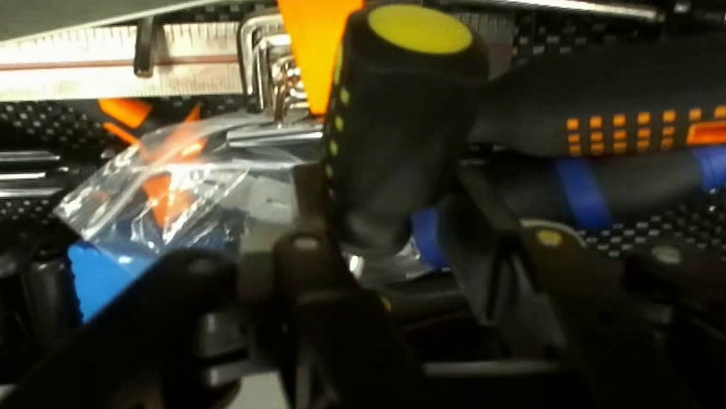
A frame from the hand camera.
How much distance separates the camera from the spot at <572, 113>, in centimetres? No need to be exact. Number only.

21

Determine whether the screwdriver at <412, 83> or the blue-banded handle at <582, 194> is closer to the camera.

screwdriver

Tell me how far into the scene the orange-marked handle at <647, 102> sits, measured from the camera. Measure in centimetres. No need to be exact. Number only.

20

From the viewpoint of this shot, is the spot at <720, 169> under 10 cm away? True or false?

false

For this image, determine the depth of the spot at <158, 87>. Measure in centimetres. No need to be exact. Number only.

24

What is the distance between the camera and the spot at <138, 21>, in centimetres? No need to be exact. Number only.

23

